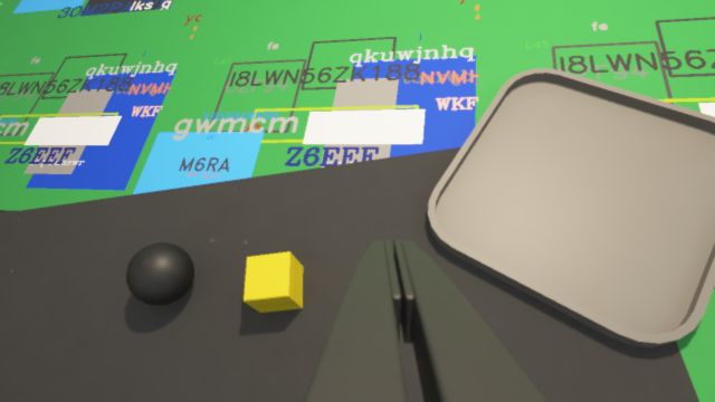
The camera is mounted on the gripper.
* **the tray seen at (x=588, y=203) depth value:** 26 centimeters
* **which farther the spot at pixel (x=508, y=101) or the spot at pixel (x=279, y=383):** the spot at pixel (x=508, y=101)
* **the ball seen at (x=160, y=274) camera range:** 26 centimeters
